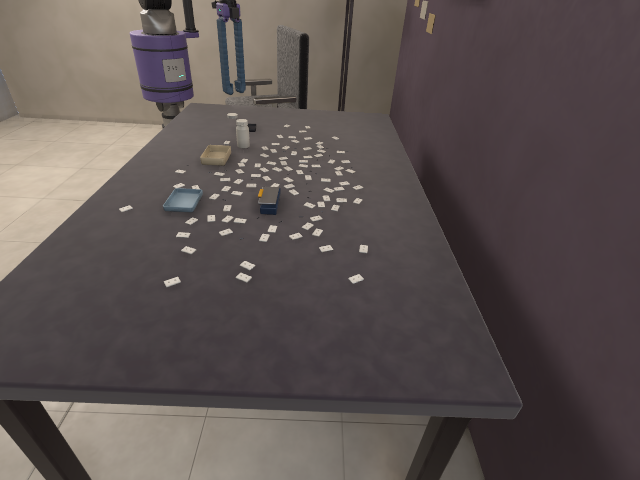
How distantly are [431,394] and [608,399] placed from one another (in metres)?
0.369

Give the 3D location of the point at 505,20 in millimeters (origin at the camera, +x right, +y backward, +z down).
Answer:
(602, -1216, -713)

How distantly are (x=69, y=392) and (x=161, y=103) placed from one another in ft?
6.438

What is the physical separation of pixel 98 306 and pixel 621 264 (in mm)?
1060

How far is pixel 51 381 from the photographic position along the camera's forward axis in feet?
2.151

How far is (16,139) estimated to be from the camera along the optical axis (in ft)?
11.088

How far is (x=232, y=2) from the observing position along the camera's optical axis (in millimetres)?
1414

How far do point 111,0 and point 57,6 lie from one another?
49.3cm

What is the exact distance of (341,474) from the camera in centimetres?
124.1

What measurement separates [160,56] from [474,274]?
192.0cm

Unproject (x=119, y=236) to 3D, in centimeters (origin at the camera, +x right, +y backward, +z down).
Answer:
(-54.3, -101.5, -0.9)

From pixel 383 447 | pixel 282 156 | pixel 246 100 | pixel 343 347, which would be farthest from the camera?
pixel 246 100

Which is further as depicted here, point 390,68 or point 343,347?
point 390,68

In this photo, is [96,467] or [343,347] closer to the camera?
[343,347]

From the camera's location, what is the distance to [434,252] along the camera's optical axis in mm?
1030

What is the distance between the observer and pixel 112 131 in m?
3.664

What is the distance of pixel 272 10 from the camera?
329.2cm

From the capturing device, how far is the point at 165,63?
80.38 inches

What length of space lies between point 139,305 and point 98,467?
31.31 inches

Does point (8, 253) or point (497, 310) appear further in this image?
point (8, 253)

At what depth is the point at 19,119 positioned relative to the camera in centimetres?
380.0

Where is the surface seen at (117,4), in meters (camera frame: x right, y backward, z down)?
(-1.771, -3.278, -2.060)

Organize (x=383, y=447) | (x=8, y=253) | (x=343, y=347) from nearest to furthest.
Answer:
1. (x=343, y=347)
2. (x=383, y=447)
3. (x=8, y=253)
